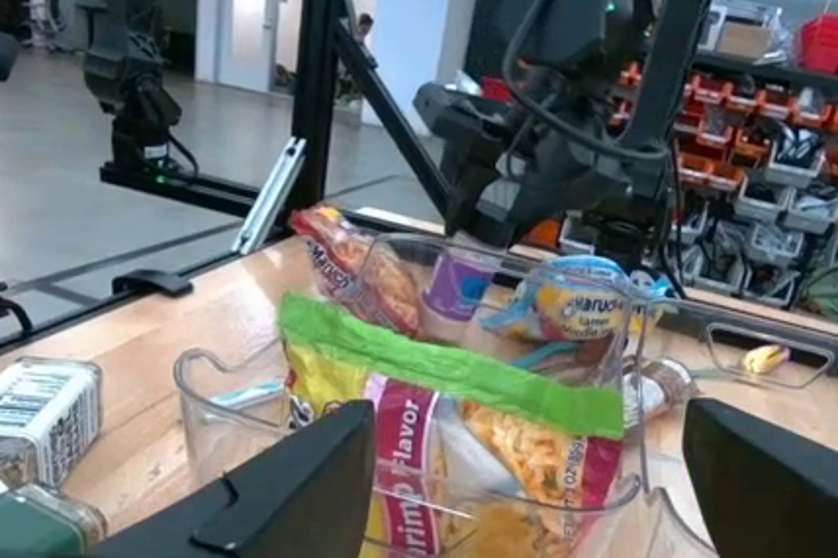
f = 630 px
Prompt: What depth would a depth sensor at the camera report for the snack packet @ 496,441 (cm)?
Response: Around 19.5 centimeters

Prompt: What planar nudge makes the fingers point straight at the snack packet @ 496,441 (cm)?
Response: Left: 0.2 centimeters; down: 4.9 centimeters

